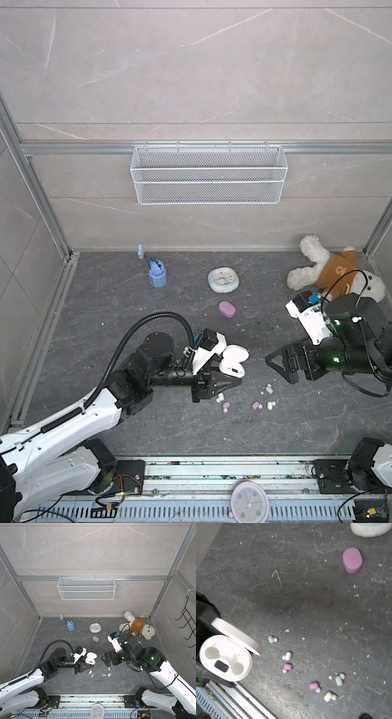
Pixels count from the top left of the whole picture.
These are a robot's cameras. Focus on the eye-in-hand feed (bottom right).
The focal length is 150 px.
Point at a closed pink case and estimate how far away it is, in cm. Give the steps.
Location: (352, 560)
Edges: (348, 548), (356, 572)
Apparent span = sqrt((356 - 348)^2 + (572 - 548)^2) = 25 px
Real span ≈ 6.4 cm
Depth = focal length * real span / apparent span = 150 * 6.4 / 25 = 38.4 cm
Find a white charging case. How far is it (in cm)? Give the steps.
Location: (226, 659)
Edges: (206, 639), (251, 666)
Apparent span = sqrt((251 - 206)^2 + (666 - 639)^2) = 52 px
Real span ≈ 5.9 cm
Depth = focal length * real span / apparent span = 150 * 5.9 / 52 = 17.0 cm
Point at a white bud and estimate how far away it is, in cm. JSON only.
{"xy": [327, 696], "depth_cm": 34.0}
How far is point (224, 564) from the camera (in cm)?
56.8
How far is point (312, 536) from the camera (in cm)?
46.0
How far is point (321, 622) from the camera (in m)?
0.395
